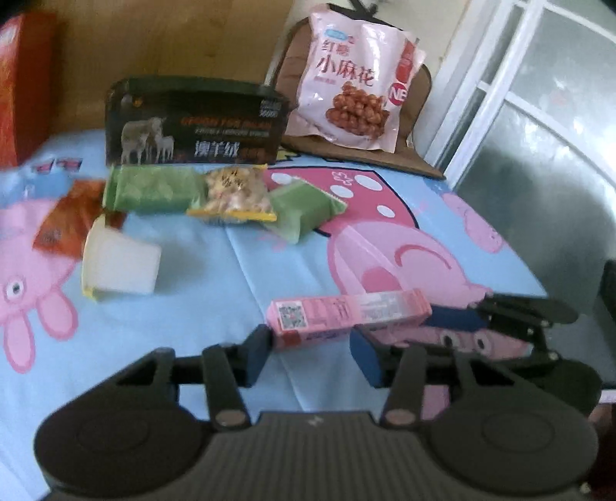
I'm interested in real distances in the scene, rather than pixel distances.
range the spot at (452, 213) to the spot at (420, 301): 0.271 meters
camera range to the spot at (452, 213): 0.396 meters
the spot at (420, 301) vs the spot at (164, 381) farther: the spot at (420, 301)
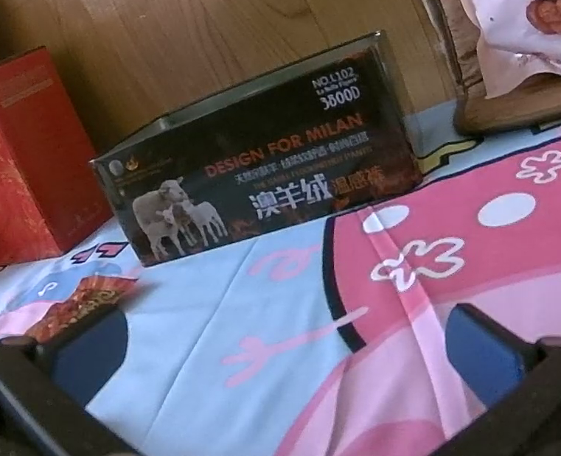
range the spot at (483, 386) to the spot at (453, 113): 0.334 meters
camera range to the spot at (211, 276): 0.317 meters
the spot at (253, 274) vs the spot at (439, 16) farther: the spot at (439, 16)
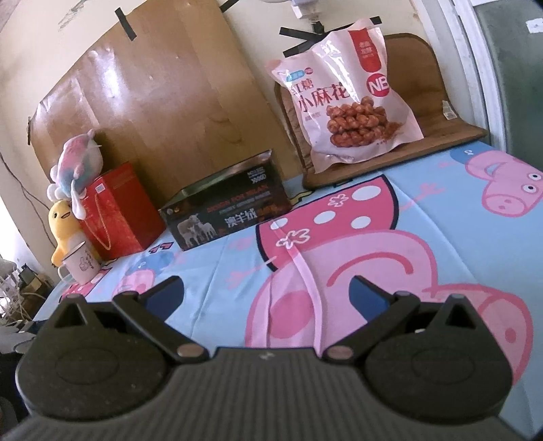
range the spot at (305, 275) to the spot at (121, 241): 0.483 meters
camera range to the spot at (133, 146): 0.547 meters
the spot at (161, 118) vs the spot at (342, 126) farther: the spot at (161, 118)
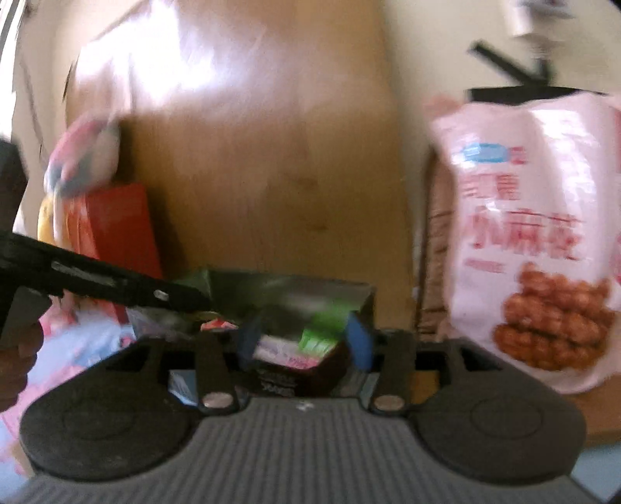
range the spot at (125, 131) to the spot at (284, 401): 0.527 meters
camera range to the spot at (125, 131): 0.408 meters
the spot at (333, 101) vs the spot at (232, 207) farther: the spot at (232, 207)
